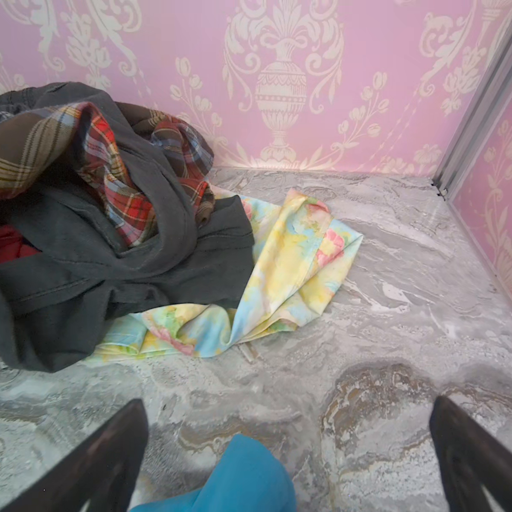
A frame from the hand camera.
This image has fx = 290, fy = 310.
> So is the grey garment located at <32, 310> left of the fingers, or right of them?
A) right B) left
B
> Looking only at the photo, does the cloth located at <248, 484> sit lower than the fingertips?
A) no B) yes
B
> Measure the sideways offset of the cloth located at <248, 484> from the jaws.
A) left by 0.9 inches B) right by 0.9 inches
A
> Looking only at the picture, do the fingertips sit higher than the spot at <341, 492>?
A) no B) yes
B
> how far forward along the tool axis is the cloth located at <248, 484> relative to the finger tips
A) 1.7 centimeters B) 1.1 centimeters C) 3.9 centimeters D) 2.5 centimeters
C
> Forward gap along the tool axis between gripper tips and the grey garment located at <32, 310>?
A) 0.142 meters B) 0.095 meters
A
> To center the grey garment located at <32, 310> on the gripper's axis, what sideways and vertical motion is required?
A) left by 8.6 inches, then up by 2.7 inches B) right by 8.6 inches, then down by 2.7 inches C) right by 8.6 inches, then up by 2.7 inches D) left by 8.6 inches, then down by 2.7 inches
D
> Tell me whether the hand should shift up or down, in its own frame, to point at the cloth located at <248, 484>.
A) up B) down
B
